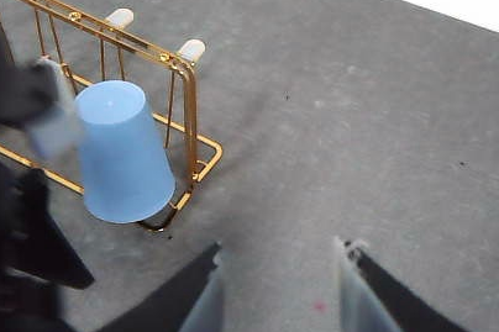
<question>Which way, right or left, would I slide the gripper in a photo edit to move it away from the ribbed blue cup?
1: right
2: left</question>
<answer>1</answer>
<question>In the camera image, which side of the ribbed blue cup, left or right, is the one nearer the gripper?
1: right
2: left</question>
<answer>1</answer>
